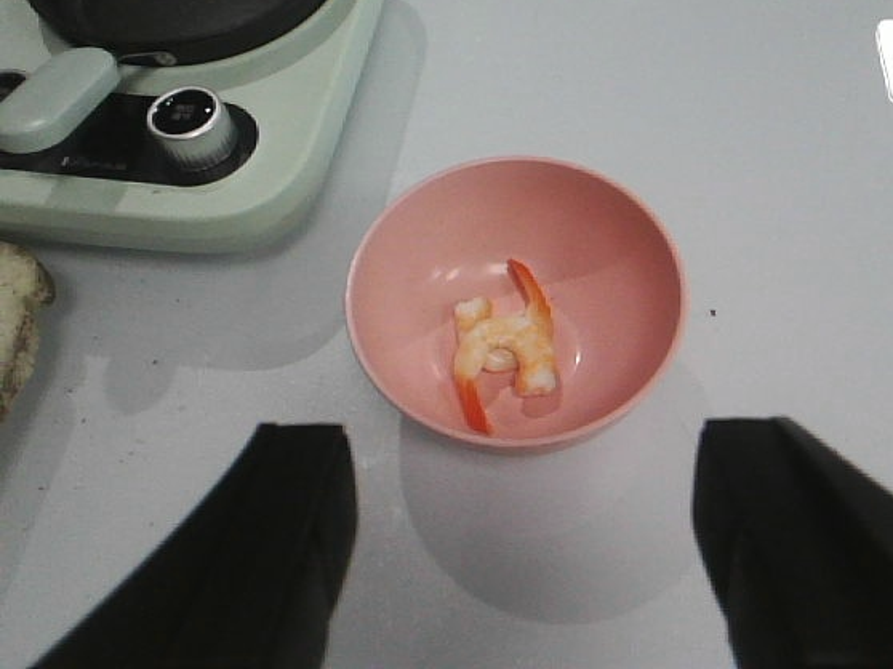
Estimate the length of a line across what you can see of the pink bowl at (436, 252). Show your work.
Actual size ≈ 13.4 cm
Edge pixels: (346, 302), (685, 302)
Apparent size = 685 - 346 = 339 px
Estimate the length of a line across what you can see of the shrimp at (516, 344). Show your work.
Actual size ≈ 4.3 cm
Edge pixels: (456, 350), (553, 341)
Apparent size = √((553 - 456)² + (350 - 341)²) = 97 px
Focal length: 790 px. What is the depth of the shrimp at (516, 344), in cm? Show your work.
Distance = focal length · actual size / apparent size = 790 · 4.3 / 97 = 35.0 cm
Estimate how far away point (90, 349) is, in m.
0.367
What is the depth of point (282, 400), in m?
0.352
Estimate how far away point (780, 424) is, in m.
0.101
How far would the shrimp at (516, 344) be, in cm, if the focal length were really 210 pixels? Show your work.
Distance = focal length · actual size / apparent size = 210 · 4.3 / 97 = 9.3 cm
